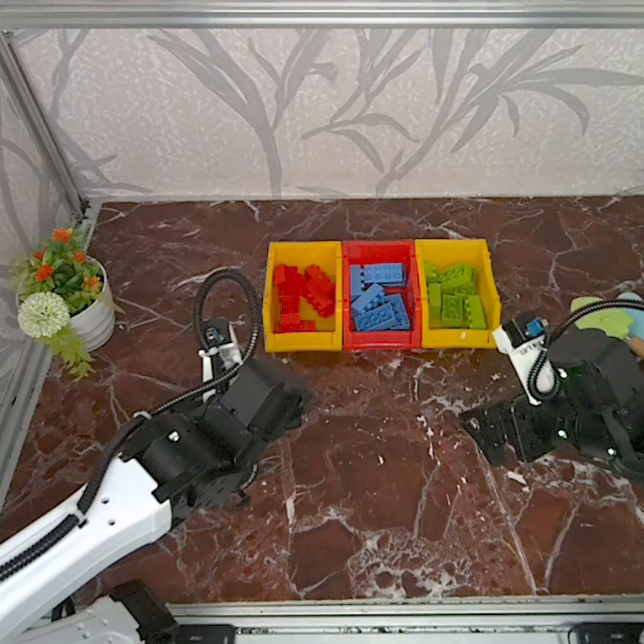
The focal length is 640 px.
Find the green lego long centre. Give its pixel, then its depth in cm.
(447, 308), 104.4 cm
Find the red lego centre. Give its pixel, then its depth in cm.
(292, 285), 104.0 cm
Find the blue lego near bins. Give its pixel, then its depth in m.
(373, 273), 1.085 m
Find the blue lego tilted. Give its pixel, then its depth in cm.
(376, 310), 103.3 cm
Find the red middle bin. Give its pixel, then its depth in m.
(358, 254), 1.112 m
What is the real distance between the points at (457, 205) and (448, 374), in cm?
36.7
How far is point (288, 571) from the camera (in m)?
0.817
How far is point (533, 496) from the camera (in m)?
0.876
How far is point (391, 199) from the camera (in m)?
1.257
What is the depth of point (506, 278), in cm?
111.6
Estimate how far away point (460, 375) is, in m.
0.996
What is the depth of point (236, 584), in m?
0.807
